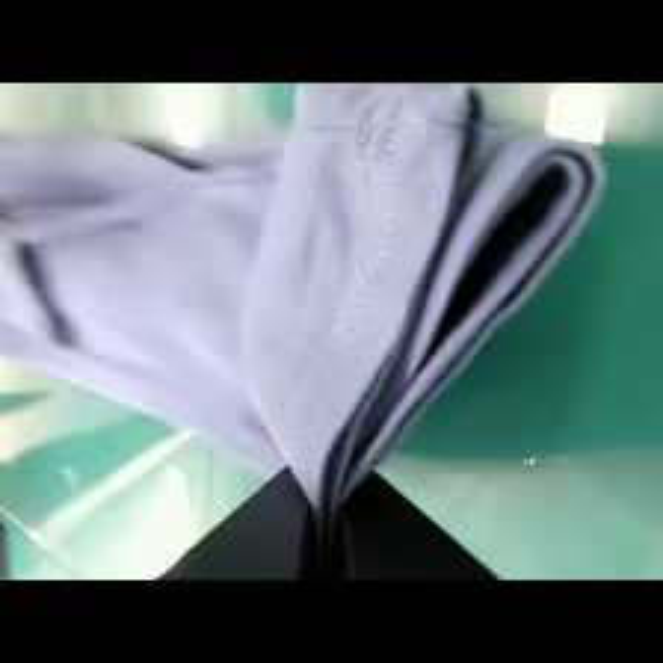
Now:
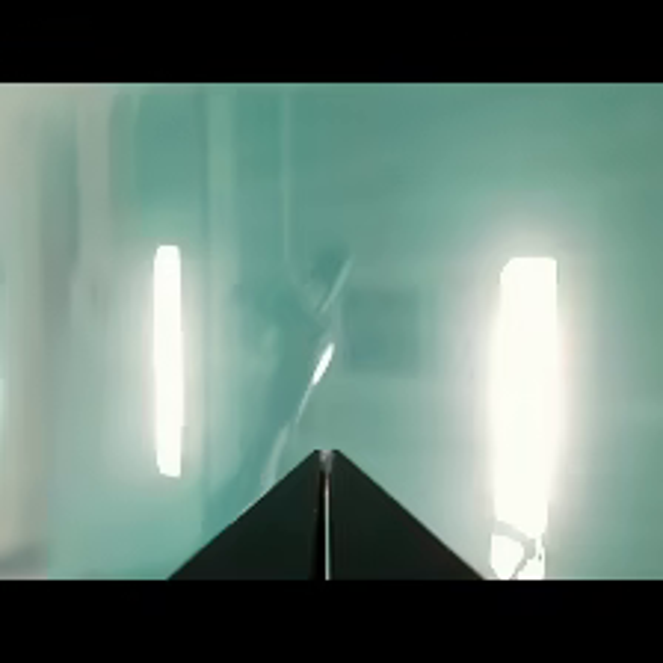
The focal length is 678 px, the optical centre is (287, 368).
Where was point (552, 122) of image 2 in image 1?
out of view
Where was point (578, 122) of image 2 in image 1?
out of view
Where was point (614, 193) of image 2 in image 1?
out of view
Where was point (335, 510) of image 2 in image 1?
on the gripper
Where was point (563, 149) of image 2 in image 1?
out of view
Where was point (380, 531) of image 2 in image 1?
on the gripper
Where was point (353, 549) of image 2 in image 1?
on the gripper
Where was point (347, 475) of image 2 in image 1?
on the gripper
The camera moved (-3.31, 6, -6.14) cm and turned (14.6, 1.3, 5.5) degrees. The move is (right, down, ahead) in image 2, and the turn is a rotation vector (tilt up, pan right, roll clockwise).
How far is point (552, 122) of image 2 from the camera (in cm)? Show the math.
In image 1: out of view, so can't triangulate
Depth by eye ~ 32.9 cm
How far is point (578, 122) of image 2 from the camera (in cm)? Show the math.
In image 1: out of view, so can't triangulate
Depth by eye ~ 32.2 cm
